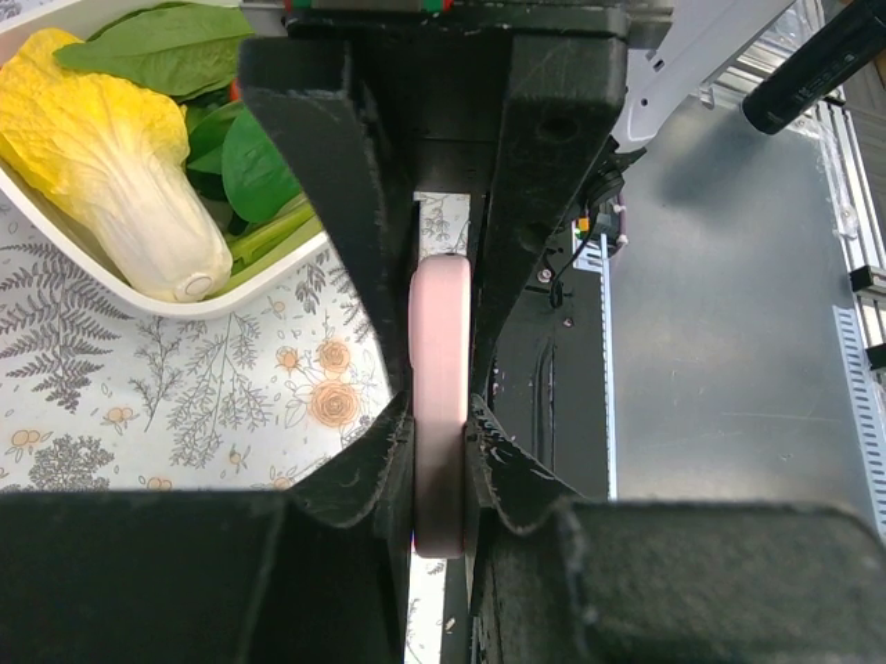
| the pale yellow cabbage sideways distance from gripper (centimetres; positive means right) | -24.3 |
| the pale yellow cabbage depth along approach from the fingertips (centimetres) | 26.2 |
